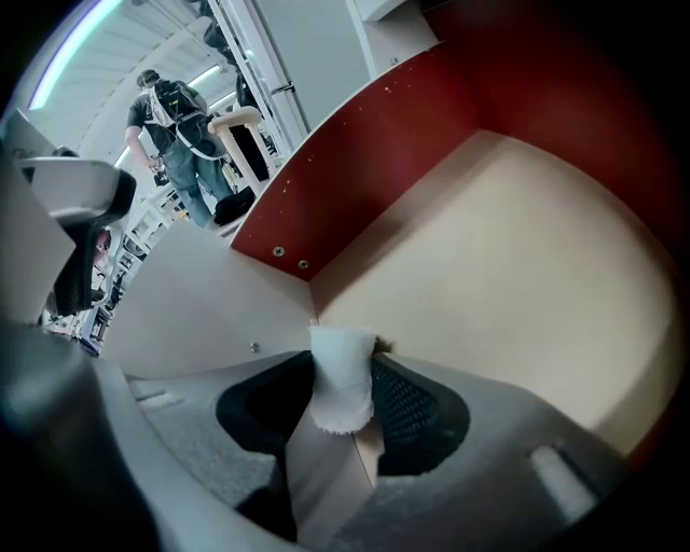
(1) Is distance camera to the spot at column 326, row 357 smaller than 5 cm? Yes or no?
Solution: no
